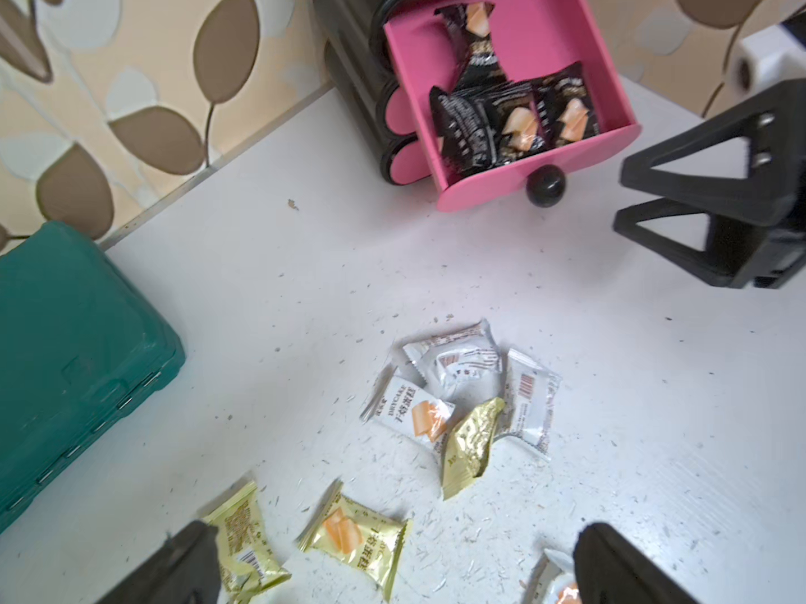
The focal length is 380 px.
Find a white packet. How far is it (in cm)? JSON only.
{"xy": [531, 379], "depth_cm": 32.8}
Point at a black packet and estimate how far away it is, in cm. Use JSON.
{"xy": [564, 99], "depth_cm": 31.0}
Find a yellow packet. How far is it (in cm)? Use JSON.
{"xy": [355, 534], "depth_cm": 28.5}
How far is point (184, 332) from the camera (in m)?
0.375
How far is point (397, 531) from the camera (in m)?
0.287
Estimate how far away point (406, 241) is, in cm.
41.2
